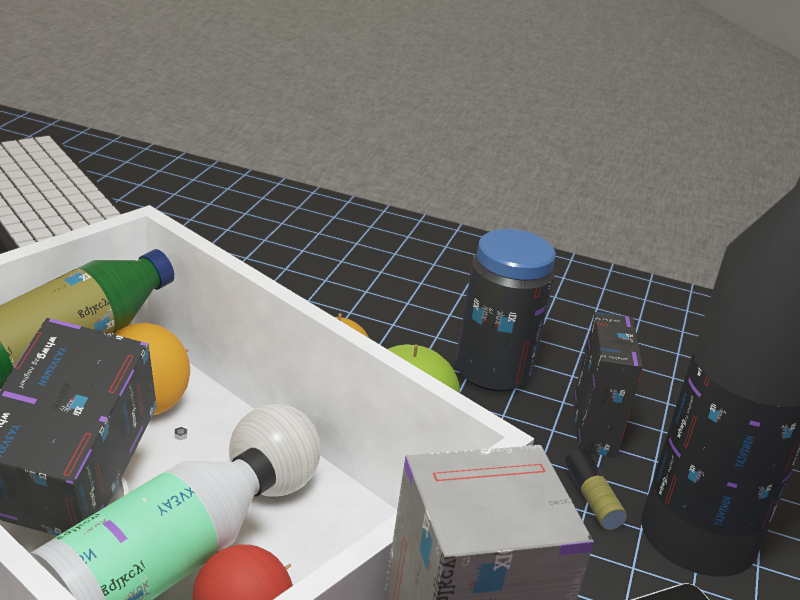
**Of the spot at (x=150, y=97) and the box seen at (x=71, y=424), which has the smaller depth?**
The nearer to the camera, of the spot at (x=150, y=97) and the box seen at (x=71, y=424), is the box seen at (x=71, y=424).

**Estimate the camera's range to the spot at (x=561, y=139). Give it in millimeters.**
From the viewpoint of this photo, the spot at (x=561, y=139) is 3136 mm away.

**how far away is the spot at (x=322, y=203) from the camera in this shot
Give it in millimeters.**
Seen from the camera, the spot at (x=322, y=203) lies at a depth of 1193 mm.

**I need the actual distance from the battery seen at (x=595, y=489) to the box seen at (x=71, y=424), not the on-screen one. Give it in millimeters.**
Taking depth into account, the battery seen at (x=595, y=489) and the box seen at (x=71, y=424) are 386 mm apart.

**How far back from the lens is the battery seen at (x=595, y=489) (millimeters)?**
The distance from the camera to the battery seen at (x=595, y=489) is 800 mm.

